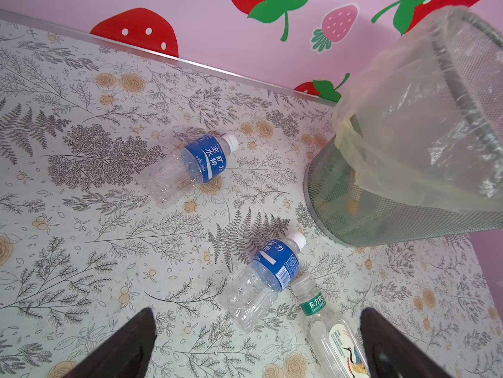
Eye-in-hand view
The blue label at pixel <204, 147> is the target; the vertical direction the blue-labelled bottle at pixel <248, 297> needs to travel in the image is up.
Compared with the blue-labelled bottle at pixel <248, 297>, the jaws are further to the right in the image.
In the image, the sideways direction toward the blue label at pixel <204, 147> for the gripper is left.
